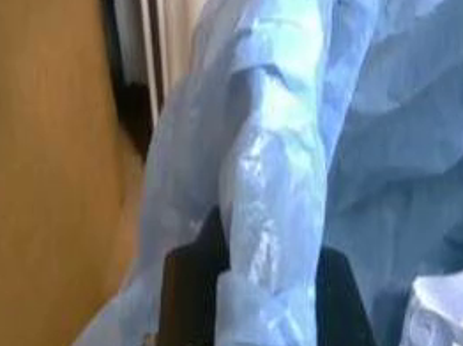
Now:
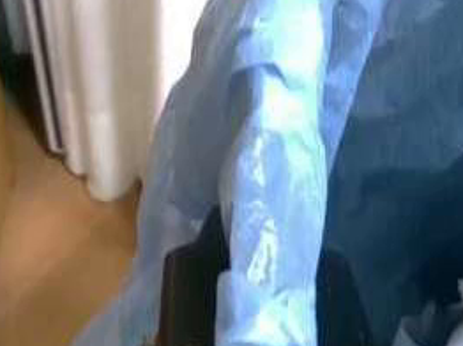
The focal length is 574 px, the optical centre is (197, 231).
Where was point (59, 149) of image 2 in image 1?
hidden
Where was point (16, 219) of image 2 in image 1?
[123, 235]
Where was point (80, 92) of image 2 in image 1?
hidden
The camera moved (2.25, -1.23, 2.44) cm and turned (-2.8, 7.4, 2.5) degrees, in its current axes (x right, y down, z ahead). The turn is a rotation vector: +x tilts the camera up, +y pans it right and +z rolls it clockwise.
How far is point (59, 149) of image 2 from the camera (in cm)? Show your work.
Same point in image 1: hidden, so can't triangulate
Depth ~ 57.9 cm
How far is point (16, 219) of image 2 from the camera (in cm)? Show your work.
Same point in image 1: (123, 235)
Lens distortion: small
With the camera's turn undone = (123, 235) rotated by (2.8, -7.4, -2.5) degrees = (45, 212)
Disparity in x = 45 - 16 = 29 px
Pixels from centre = 45 - 197 = -152 px
Depth = (focal length * move right - pixels from centre * move ahead) / disparity = (574 * 2.25 - (-152) * 2.44) / 29 = (1291.5 - (-370.88)) / 29 = 1662.38 / 29 = 57.3 cm
